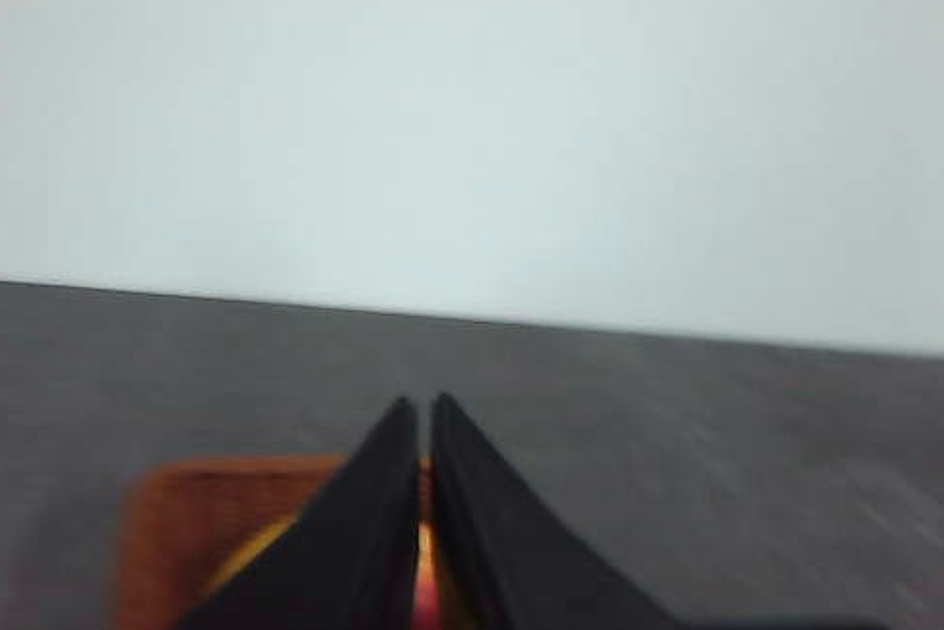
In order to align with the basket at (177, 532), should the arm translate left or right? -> Left.
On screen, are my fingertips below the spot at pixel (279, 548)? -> No.
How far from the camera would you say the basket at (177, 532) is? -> 49.5 cm.
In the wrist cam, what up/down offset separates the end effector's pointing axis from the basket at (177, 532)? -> 27.2 cm down.
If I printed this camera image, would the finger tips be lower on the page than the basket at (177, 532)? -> No.
